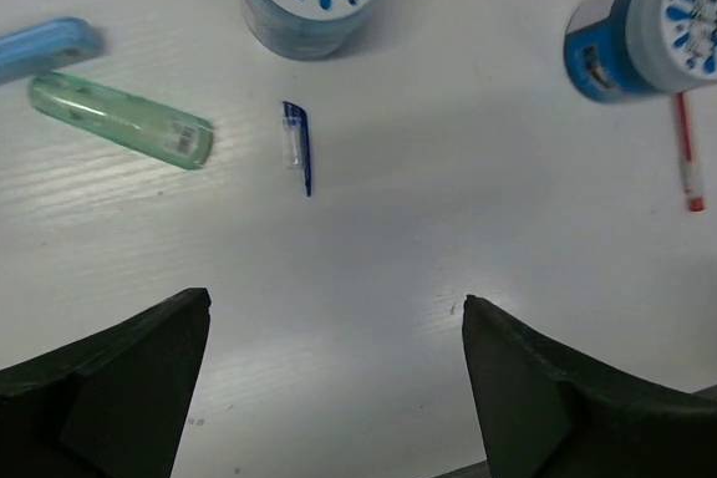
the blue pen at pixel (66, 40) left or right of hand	Left.
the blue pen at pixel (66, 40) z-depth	0.21 m.
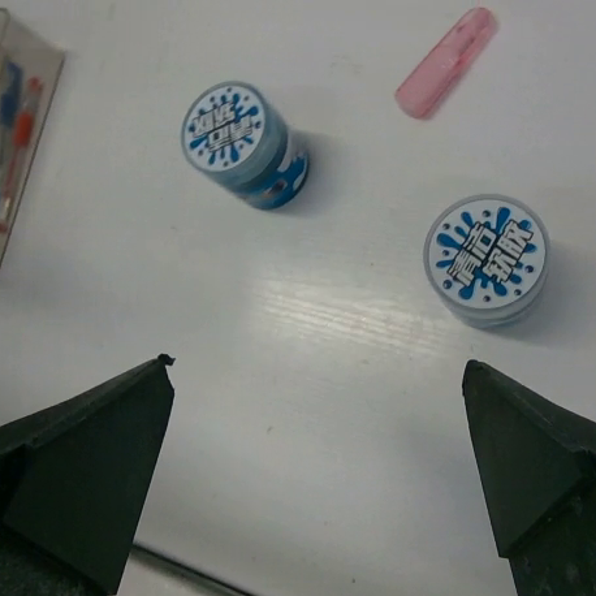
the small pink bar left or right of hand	Right.
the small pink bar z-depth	0.35 m.
